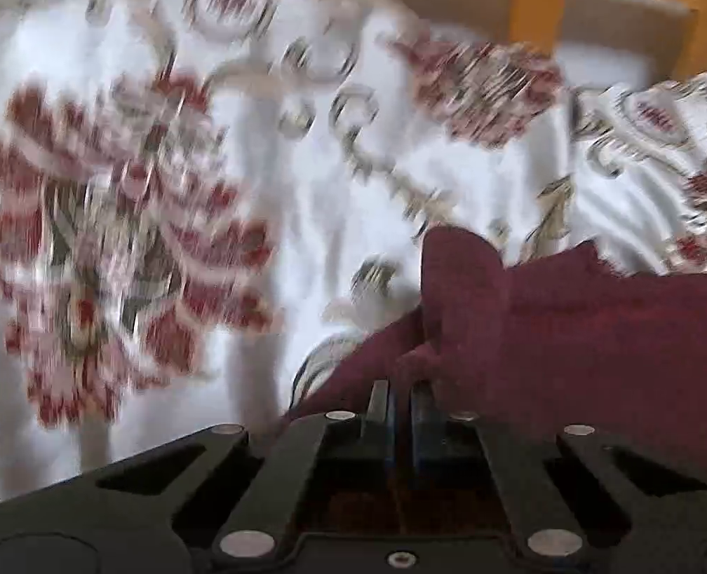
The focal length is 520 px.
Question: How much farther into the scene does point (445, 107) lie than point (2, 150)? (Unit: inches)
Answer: 6.7 inches

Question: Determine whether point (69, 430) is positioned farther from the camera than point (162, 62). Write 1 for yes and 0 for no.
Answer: 0

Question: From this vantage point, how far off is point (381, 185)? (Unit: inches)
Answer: 12.0 inches

